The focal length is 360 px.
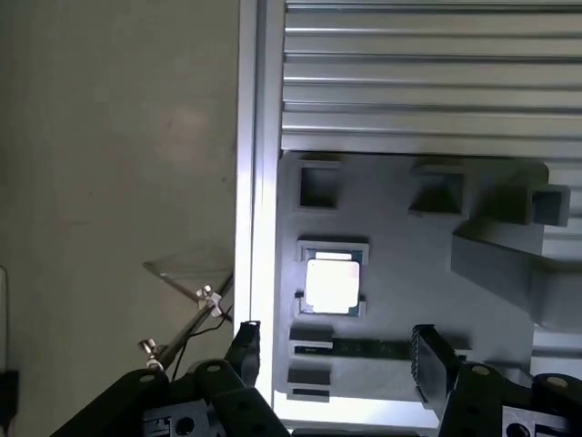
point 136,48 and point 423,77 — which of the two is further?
point 136,48

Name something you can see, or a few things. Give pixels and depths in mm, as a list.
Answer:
- cpu (333, 285): 279 mm
- counter (408, 72): 285 mm

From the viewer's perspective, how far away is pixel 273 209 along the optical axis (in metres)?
0.296

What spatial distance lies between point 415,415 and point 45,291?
130.1 cm

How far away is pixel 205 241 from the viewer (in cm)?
115.4

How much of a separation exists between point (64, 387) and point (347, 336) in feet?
4.399

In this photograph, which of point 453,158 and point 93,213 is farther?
point 93,213

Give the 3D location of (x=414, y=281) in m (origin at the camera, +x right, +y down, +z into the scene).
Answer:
(0.100, 0.048, 0.290)

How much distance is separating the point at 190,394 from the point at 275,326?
0.679ft

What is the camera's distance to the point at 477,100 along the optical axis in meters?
0.284

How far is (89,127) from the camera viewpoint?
115.8 centimetres

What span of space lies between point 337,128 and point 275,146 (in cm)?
5.3

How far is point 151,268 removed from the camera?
117.2 centimetres

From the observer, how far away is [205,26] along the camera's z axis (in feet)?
3.649

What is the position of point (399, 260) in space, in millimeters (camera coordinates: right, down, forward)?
(88, 31, 289)

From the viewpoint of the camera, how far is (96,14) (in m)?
1.131

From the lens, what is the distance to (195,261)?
1159 mm
